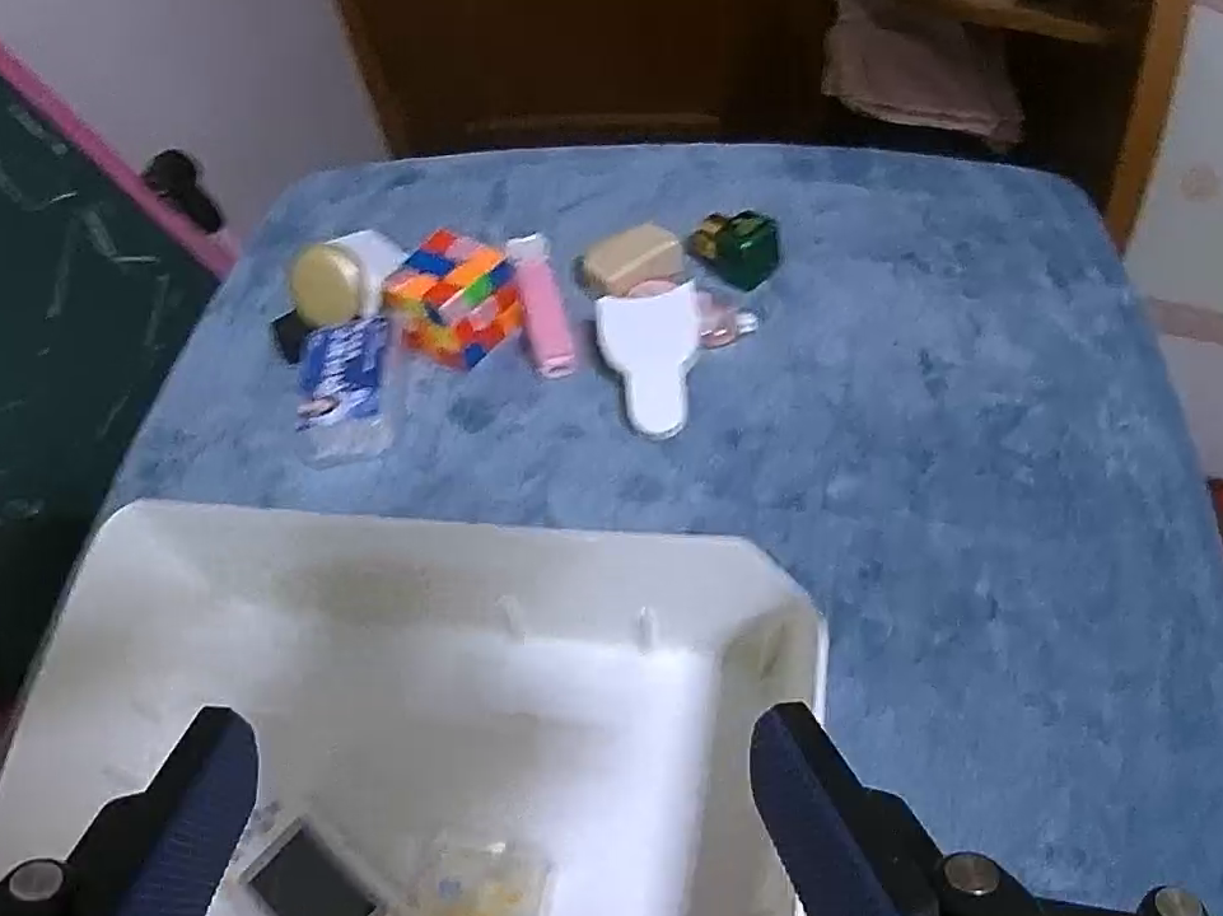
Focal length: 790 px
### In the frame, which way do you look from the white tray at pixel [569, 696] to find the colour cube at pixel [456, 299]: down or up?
up

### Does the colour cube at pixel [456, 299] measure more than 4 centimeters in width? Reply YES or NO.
YES

